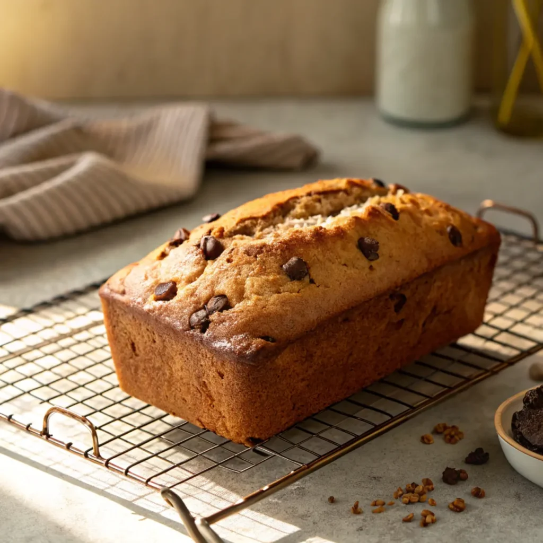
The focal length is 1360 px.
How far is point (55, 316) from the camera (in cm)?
83.8
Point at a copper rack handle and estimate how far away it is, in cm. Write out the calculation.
Position in the image: (514, 211)
Edge pixels: (481, 202), (539, 227)
Apparent span = √((539 − 481)² + (227 − 202)²) = 63 px
True span ≈ 4.1 cm
Depth = focal length × true span ÷ apparent span = 1360 × 4.1 ÷ 63 = 88.5 cm
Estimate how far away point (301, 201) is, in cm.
77.1
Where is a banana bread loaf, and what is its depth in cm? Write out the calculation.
Position in the image: (295, 304)
Edge pixels: (113, 358), (499, 242)
Apparent span = √((499 − 113)² + (358 − 242)²) = 403 px
True span ≈ 21.3 cm
Depth = focal length × true span ÷ apparent span = 1360 × 21.3 ÷ 403 = 71.9 cm
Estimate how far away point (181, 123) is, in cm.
109.6
